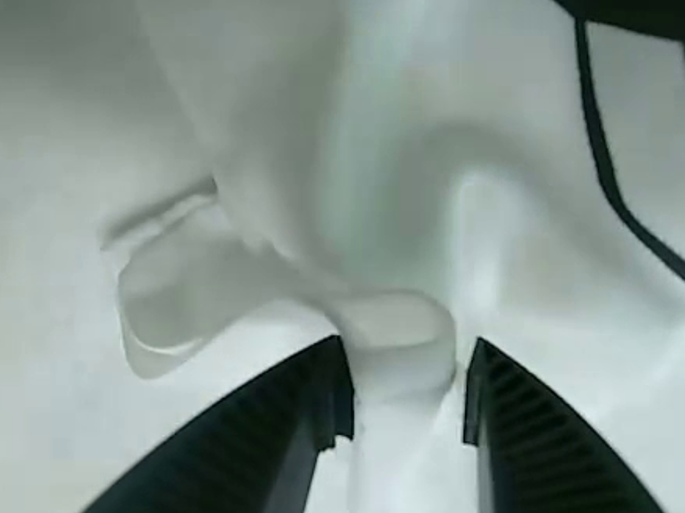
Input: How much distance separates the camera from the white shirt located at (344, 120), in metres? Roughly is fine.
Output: 0.14 metres
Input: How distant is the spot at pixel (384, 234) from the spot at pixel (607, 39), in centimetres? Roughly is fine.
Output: 6 centimetres
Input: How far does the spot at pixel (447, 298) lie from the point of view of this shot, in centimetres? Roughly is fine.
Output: 15 centimetres
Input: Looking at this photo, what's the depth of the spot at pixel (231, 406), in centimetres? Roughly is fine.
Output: 11 centimetres
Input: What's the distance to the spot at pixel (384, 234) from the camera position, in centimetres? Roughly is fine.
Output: 15 centimetres
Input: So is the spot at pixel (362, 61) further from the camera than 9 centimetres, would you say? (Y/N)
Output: Y
